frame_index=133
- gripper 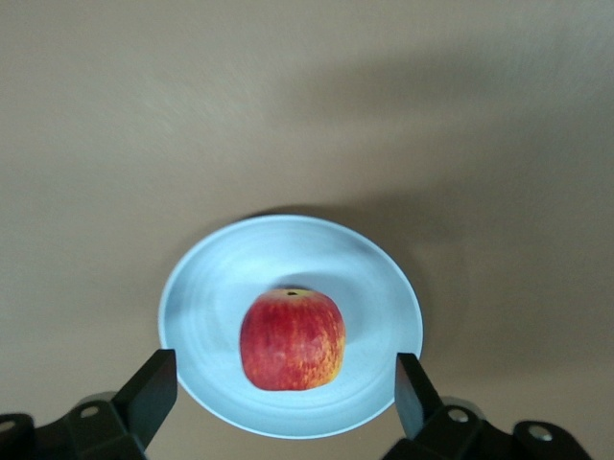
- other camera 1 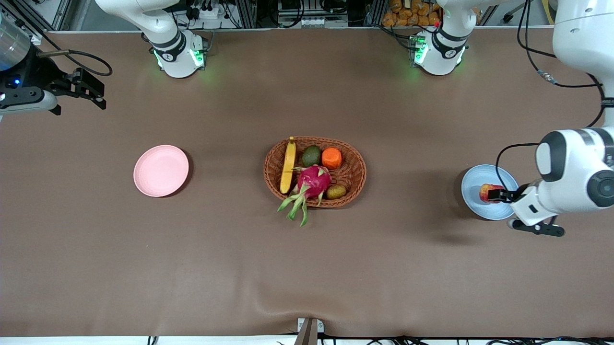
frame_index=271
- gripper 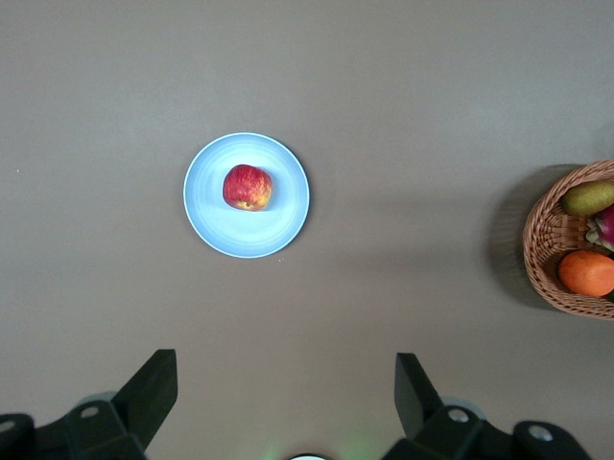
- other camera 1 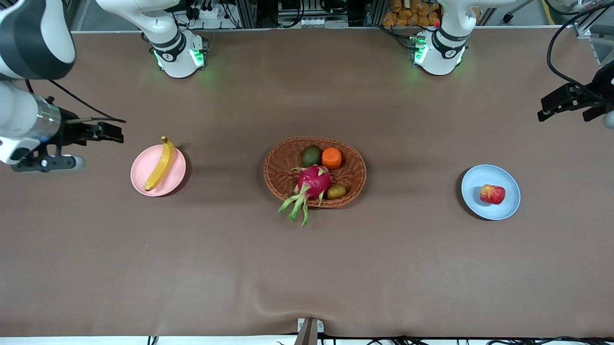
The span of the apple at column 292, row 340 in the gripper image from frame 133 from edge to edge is 67 mm.
